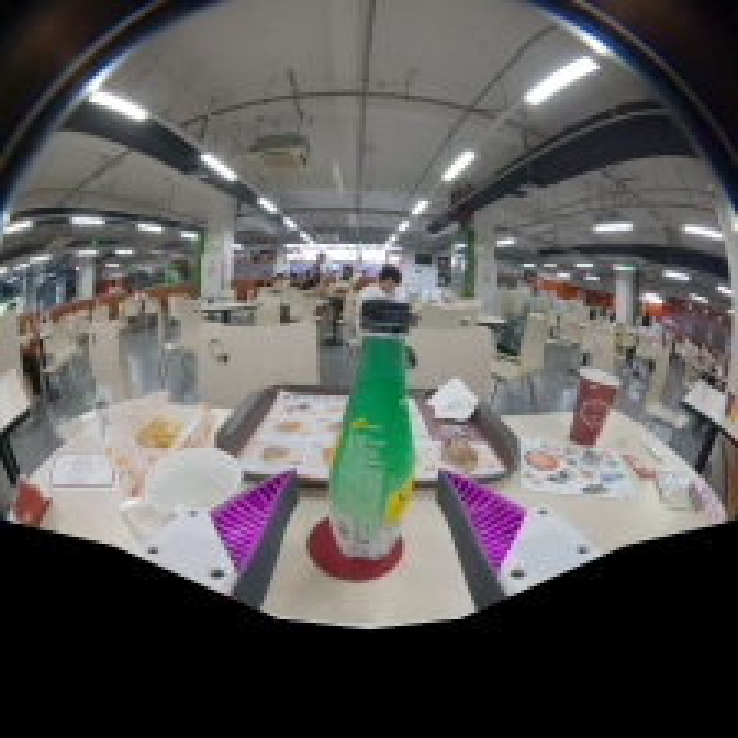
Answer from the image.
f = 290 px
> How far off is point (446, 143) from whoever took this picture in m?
3.29 m
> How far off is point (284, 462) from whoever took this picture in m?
0.35 m
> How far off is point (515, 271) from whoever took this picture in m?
6.87 m
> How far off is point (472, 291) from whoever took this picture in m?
6.57 m
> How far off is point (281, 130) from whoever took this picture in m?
2.96 m
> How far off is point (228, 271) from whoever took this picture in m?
5.97 m
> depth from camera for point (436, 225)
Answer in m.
6.90 m
